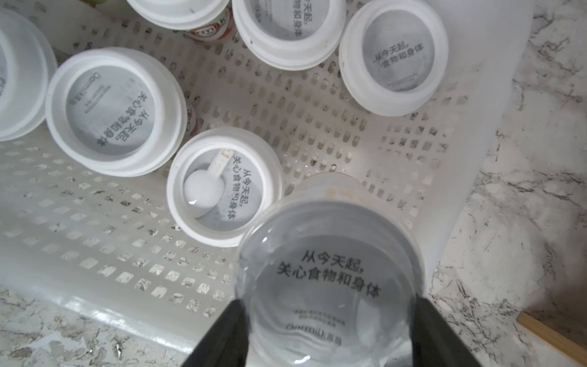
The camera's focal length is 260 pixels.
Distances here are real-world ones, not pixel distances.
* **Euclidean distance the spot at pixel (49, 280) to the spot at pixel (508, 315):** 37.7 centimetres
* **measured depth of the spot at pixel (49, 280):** 15.2 centimetres
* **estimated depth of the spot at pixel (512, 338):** 26.7 centimetres
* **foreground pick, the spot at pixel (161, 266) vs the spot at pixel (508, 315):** the spot at pixel (161, 266)
